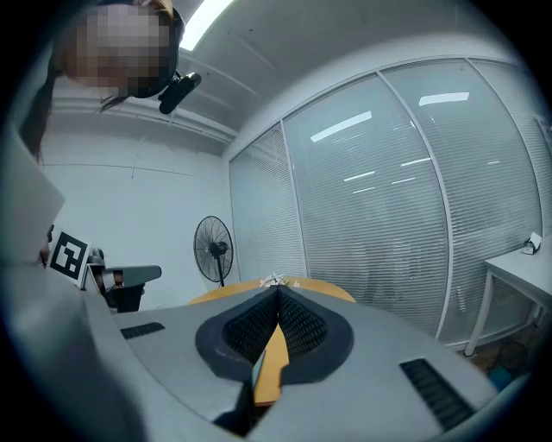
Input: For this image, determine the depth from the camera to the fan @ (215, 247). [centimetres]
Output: 142.3
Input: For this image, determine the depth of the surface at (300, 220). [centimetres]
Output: 114.0
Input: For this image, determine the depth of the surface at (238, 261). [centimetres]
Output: 174.8
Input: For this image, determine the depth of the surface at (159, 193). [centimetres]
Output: 131.5
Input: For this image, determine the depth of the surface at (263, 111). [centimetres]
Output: 146.0
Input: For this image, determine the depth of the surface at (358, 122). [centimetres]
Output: 79.5
